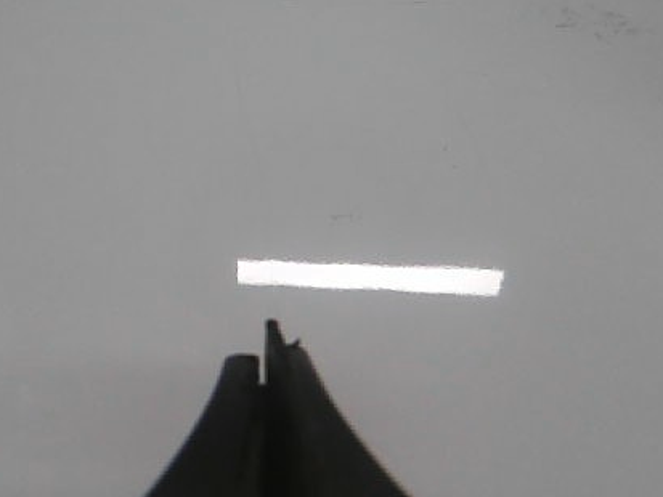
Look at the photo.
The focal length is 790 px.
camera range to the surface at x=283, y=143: 0.340 m.
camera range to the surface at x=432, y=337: 0.336 m.
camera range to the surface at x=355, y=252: 0.337 m.
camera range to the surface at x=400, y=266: 0.337 m.
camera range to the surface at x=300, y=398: 0.098 m.
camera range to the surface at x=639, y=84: 0.348 m.
